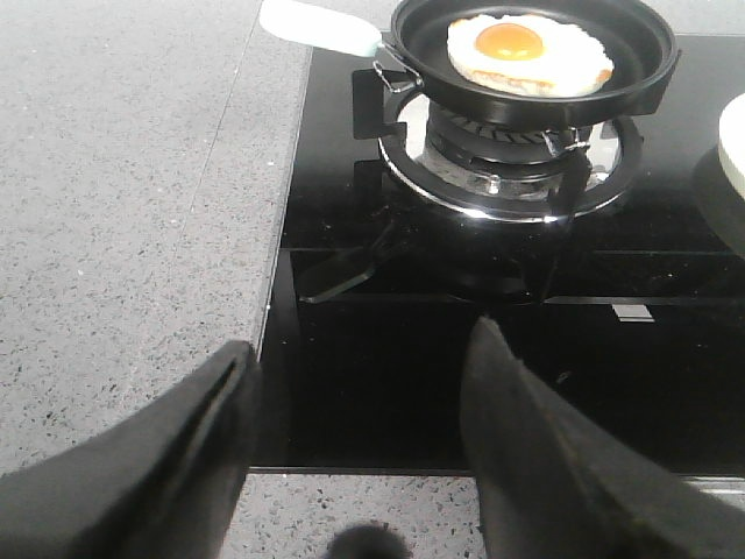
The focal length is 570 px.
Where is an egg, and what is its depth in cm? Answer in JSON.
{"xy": [524, 55], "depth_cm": 34.6}
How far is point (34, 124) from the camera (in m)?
0.43
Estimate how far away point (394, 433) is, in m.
0.26
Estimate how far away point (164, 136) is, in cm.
41.8
